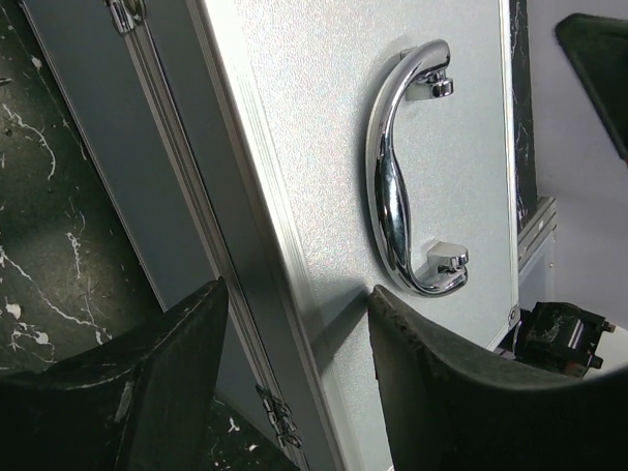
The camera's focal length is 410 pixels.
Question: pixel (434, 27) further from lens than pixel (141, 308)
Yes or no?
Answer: no

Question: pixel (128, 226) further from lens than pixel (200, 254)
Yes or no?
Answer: yes

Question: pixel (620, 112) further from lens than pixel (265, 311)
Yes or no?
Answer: yes

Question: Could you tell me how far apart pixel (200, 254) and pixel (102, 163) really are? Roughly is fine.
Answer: 9 cm

